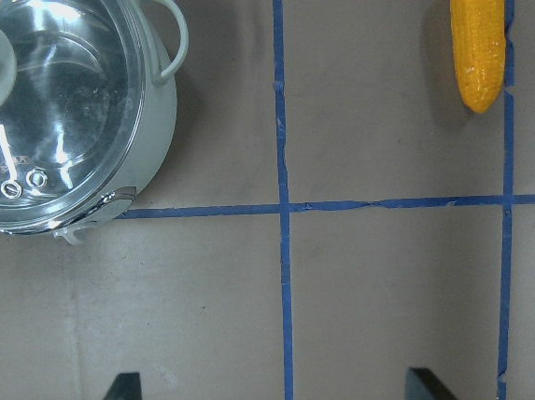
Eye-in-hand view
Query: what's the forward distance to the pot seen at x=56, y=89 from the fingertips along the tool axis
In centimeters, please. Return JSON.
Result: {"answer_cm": 21.1}
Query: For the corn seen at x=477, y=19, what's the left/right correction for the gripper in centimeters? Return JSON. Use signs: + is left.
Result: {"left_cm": -21.1}
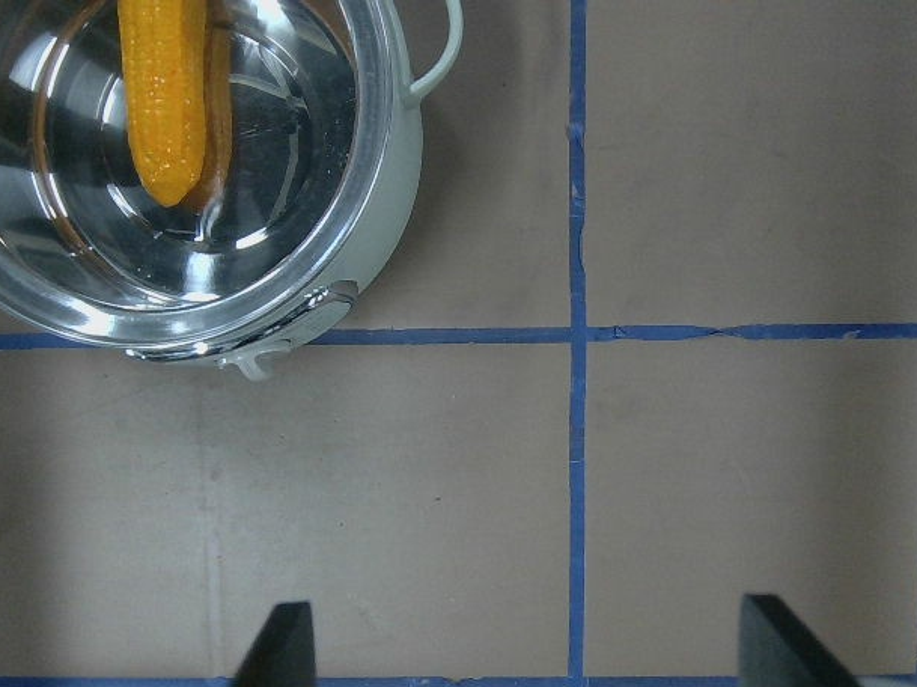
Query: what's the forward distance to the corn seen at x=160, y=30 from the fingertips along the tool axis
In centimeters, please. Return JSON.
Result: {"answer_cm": 21.9}
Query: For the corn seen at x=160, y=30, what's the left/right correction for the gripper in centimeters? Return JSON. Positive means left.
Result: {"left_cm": 17.3}
